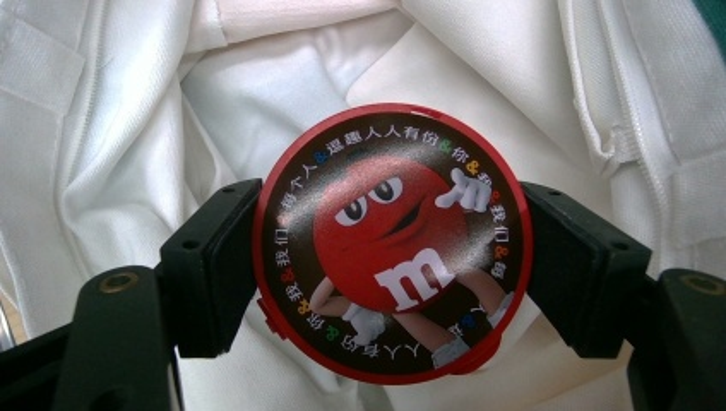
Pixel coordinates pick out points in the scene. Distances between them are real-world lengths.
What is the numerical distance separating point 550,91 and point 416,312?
0.401 ft

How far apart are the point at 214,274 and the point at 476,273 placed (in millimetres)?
52

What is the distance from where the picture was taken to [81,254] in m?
0.14

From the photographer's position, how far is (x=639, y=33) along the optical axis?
4.60 inches

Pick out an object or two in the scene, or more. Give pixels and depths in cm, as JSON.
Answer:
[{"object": "round red tin", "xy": [391, 245], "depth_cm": 7.9}]

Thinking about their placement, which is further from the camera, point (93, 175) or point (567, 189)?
point (567, 189)

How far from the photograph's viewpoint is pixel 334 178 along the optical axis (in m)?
0.08

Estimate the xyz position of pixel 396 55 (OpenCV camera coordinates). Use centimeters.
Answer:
(1.7, -7.7, 19.0)

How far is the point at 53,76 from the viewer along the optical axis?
0.13 meters

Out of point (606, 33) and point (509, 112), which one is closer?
point (606, 33)

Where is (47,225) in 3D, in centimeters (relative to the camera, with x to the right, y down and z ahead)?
(-11.2, 0.7, 13.1)

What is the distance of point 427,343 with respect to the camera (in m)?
0.08

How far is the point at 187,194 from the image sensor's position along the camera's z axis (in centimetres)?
16.4

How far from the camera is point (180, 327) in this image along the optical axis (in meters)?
0.07

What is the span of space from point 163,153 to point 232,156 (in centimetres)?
4.3

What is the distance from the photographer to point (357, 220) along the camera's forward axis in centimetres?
8.0

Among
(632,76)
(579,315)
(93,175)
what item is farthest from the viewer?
(93,175)

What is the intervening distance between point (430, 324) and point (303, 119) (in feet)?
0.46
